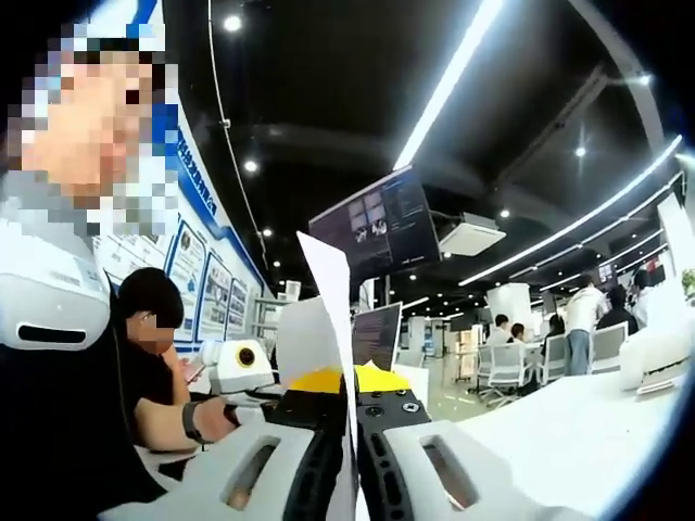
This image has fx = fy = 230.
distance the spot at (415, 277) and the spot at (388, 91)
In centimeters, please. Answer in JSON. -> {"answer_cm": 434.2}
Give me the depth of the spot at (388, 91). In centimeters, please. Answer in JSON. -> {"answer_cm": 161.7}
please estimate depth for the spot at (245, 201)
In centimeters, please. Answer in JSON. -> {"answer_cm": 299.8}
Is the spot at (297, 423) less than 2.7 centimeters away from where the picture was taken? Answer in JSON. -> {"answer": false}
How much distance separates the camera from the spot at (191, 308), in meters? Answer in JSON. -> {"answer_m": 1.961}
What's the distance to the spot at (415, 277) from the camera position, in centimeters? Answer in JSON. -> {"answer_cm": 532.3}
